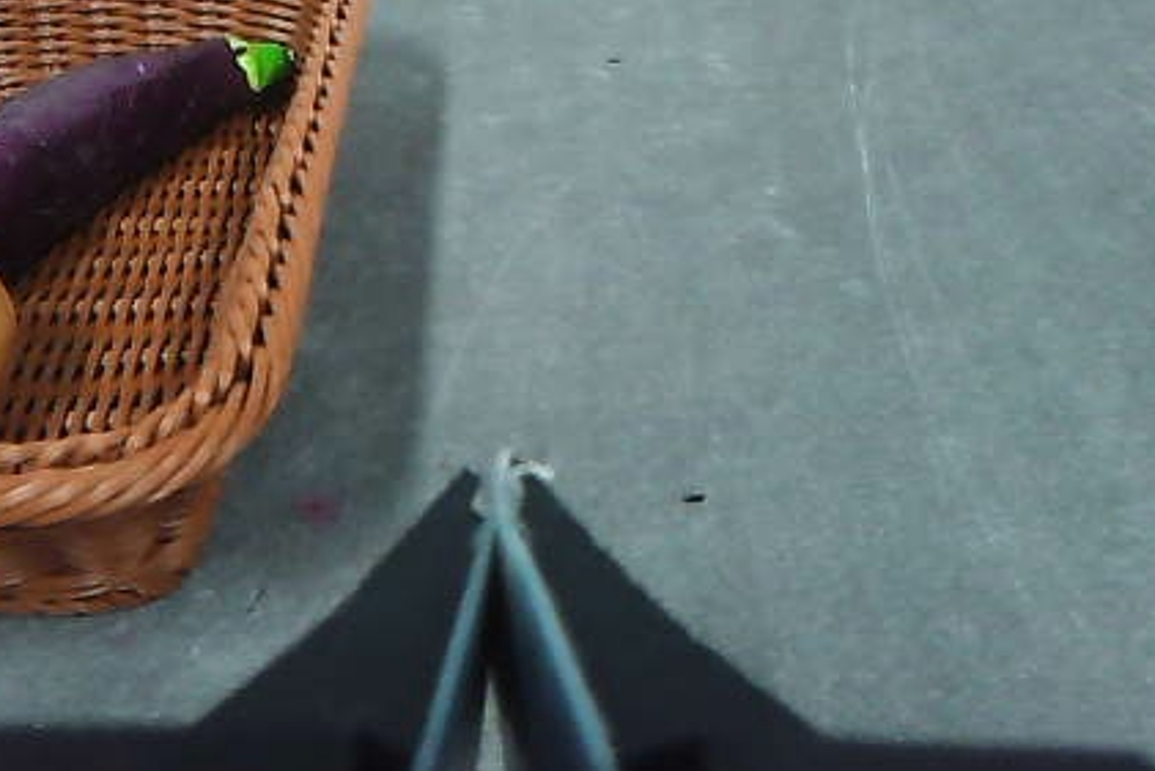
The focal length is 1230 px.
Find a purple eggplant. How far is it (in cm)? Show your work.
Position in the image: (15, 176)
Edge pixels: (37, 86), (118, 194)
Size in pixels = √((118 - 37)² + (194 - 86)²) = 135 px
Real size ≈ 3.8 cm
Depth = focal length · real size / size in pixels = 1230 · 3.8 / 135 = 34.6 cm
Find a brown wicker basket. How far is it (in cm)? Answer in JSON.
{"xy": [163, 316], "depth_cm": 33.8}
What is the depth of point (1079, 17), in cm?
51.3
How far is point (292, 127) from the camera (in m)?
0.325
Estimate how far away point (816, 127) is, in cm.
44.3
